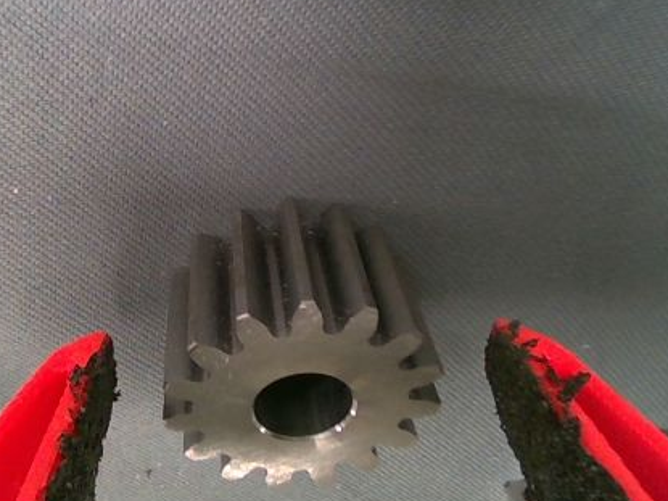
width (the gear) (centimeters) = 3.8
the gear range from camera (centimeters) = 8.3
